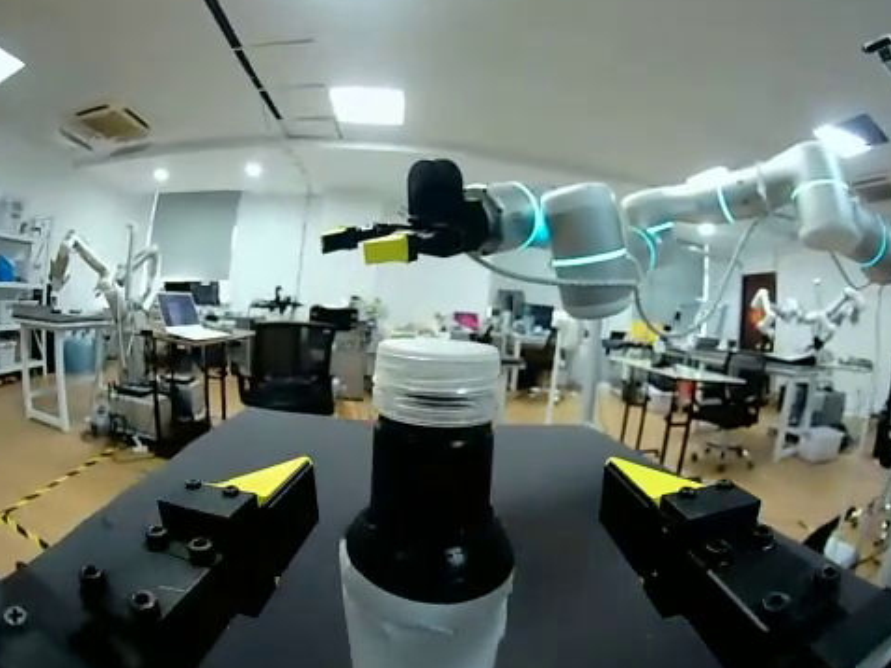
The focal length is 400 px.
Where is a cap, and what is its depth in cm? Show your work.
Pixel: (431, 383)
Endpoints: (373, 382), (496, 382)
Span in the image = 496 - 373 = 123 px
Actual span: about 3.5 cm
Distance = focal length * actual span / span in the image = 400 * 3.5 / 123 = 11.4 cm
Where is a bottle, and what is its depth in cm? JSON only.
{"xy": [424, 553], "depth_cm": 10.0}
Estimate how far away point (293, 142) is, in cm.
324.5
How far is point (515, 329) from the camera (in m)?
4.703
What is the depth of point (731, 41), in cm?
136.0
